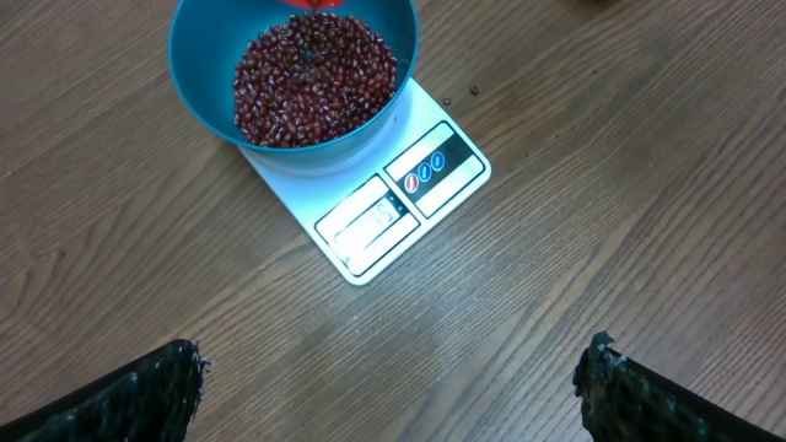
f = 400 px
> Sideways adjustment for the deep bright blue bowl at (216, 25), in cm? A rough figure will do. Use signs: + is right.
-13
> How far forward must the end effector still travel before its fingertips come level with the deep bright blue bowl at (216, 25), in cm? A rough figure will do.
26
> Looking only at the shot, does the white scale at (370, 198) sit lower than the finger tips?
no
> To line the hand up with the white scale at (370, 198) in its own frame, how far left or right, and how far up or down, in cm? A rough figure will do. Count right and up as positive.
-2, -5
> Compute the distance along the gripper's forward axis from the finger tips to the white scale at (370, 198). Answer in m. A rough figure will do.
0.23
